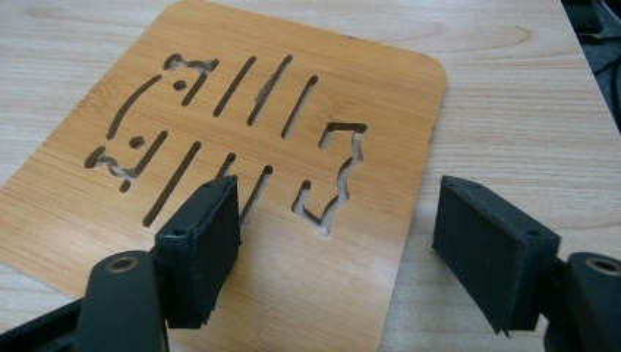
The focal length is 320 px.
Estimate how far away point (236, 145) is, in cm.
12.6
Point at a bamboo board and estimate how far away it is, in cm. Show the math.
Pixel: (281, 103)
Edges: (48, 139), (408, 227)
Size in the image = sqrt((408 - 48)**2 + (227 - 139)**2) = 371 px
Real size ~ 14.6 cm
Depth = focal length * real size / size in the image = 320 * 14.6 / 371 = 12.6 cm
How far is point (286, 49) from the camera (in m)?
0.149
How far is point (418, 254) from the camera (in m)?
0.105
